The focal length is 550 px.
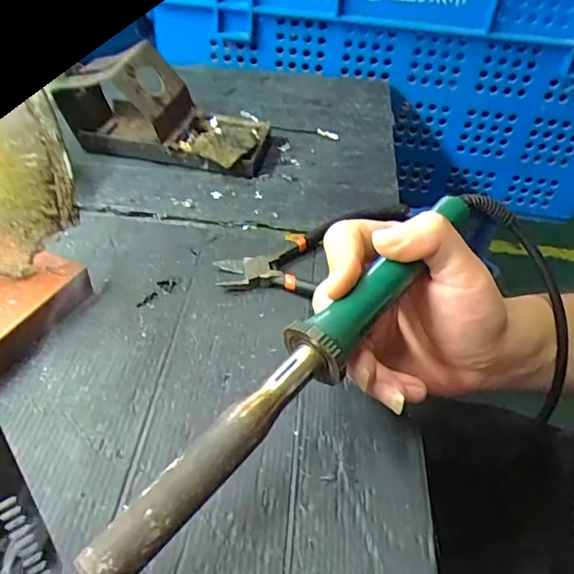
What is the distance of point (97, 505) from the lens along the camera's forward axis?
25.4 cm

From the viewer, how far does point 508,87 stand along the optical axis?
573mm

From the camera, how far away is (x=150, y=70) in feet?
1.532

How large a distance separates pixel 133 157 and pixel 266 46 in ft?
0.736

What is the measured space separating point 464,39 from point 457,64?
27 millimetres

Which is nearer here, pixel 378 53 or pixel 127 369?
pixel 127 369

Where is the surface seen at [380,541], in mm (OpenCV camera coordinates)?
(43, 116, 249)

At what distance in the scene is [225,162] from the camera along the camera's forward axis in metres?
0.464

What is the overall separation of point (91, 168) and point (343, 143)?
0.767 ft

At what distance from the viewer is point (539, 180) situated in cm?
64.0

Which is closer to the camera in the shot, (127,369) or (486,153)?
(127,369)

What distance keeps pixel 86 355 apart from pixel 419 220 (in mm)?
202

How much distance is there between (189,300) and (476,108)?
416mm

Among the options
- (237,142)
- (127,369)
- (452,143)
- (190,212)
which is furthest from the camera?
(452,143)

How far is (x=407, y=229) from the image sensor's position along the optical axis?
26.4 cm

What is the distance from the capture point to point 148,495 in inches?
7.92

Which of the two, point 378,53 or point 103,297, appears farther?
point 378,53

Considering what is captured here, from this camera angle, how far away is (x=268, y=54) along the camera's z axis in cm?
61.2

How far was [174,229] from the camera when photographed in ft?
1.371

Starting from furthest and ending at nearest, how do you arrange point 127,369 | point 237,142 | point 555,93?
point 555,93 → point 237,142 → point 127,369

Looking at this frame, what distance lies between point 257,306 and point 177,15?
16.11 inches

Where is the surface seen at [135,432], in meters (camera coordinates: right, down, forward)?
(-0.078, 0.075, 0.282)

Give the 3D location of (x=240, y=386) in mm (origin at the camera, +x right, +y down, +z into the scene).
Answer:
(-26, 57, 310)
